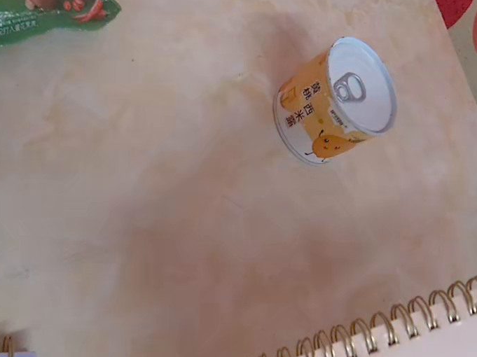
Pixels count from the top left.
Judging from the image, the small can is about 0.095m long.
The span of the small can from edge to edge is 0.067m.
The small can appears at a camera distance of 0.337m.
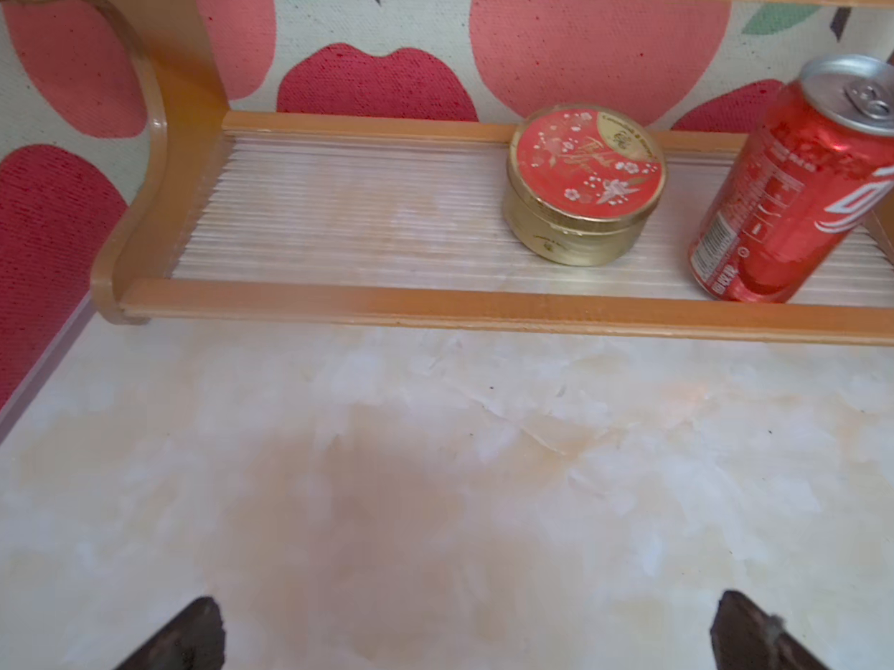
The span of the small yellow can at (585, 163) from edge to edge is 0.091m.
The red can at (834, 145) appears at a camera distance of 0.203m.
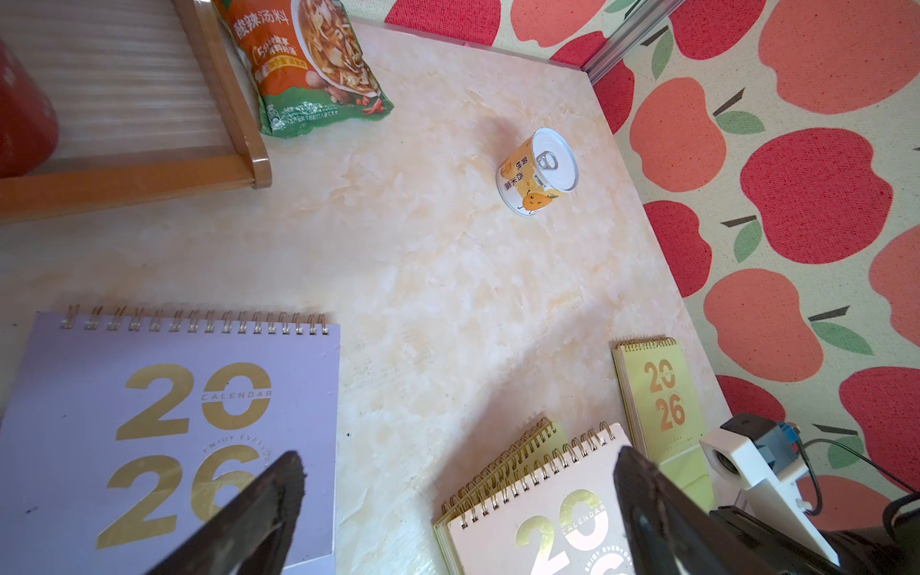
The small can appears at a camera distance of 0.346m.
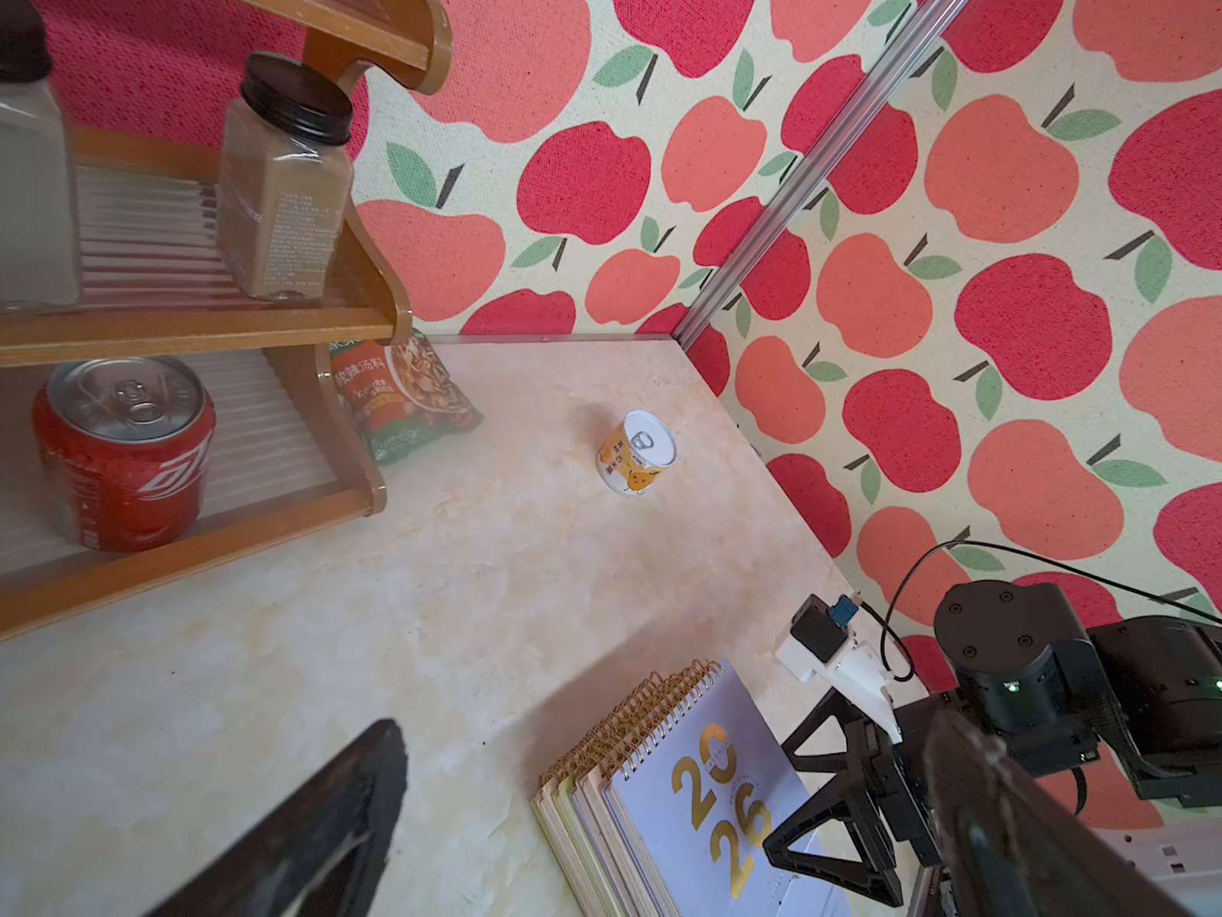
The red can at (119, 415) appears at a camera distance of 0.243m.
